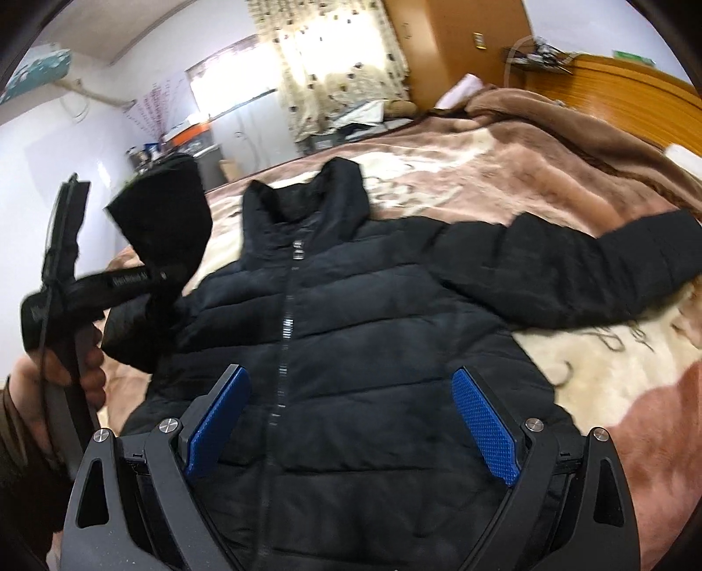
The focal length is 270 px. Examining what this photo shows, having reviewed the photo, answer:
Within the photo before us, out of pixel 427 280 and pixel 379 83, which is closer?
pixel 427 280

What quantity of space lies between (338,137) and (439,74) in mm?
793

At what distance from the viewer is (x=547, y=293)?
0.846 feet

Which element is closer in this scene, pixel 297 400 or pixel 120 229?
pixel 120 229

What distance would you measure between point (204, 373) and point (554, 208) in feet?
2.075

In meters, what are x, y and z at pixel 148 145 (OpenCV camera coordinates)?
(-1.648, -1.236, 1.498)

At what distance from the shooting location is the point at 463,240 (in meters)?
0.358

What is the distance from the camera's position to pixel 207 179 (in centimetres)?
155.9

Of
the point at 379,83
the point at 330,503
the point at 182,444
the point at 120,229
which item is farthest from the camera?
the point at 379,83

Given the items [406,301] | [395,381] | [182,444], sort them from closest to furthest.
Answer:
[182,444] < [395,381] < [406,301]

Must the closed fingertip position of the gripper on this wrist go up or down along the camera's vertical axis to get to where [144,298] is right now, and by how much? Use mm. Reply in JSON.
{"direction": "up", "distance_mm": 34}

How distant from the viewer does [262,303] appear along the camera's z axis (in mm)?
373

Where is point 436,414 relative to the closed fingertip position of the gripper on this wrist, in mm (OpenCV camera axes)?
(76, 68, 83)

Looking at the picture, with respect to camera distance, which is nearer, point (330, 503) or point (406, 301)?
point (330, 503)

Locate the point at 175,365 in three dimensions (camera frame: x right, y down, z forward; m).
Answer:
(-0.245, 0.100, 0.318)

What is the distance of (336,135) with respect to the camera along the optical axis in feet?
4.987

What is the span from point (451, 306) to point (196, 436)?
28.5 centimetres

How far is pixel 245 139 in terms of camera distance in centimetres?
171.7

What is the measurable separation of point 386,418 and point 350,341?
99 mm

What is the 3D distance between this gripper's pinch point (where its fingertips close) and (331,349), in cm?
17.0

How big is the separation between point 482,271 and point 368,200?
24.4 cm

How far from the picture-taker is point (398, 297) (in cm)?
32.3

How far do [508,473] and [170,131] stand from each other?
7.774 ft

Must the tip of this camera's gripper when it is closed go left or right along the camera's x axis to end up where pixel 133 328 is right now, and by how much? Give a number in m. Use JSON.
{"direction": "left", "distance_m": 0.151}

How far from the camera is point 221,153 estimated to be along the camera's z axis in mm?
1731

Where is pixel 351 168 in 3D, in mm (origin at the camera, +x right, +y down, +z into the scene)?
(5, -237, 466)

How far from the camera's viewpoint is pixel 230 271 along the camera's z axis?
1.538ft
